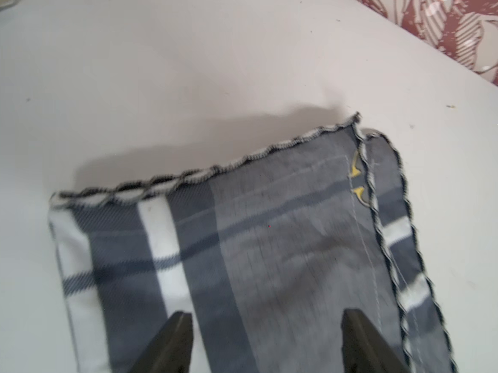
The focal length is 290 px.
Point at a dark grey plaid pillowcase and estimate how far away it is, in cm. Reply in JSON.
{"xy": [252, 245], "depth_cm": 17.8}
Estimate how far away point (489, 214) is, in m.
0.254
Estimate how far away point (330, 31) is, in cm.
22.9
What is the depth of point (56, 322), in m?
0.141
